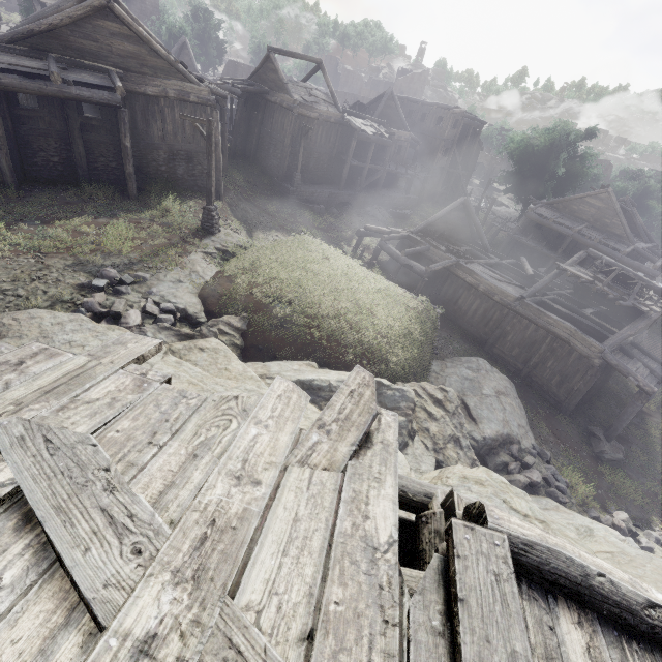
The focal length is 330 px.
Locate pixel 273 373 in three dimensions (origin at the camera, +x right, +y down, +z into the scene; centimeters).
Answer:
(-177, 132, 1019)

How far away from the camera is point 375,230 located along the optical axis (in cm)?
2367

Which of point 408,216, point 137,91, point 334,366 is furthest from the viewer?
point 408,216

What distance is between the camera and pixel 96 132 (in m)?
16.8

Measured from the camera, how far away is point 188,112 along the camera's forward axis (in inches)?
720

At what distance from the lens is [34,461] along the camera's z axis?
89.4 inches

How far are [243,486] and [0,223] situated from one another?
1538cm

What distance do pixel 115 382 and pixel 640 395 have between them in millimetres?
19931

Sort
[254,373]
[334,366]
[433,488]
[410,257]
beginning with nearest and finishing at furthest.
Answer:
[433,488], [254,373], [334,366], [410,257]

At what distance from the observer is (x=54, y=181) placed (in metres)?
17.0

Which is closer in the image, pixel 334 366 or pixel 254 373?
pixel 254 373

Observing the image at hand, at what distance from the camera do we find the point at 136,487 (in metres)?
2.36

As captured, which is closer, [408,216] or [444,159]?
[408,216]

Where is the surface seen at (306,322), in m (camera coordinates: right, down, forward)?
(-0.87, -0.32, 11.89)

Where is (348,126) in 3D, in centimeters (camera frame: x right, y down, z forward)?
(154, -1839, 2980)

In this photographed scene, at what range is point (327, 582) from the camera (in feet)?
6.80

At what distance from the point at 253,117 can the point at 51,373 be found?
34.4 meters

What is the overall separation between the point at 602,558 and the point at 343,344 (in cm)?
859

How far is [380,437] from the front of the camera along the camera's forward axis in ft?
11.2

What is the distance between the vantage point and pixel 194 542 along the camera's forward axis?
203cm

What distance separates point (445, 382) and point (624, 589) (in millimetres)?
12919

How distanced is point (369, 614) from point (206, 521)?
115 centimetres
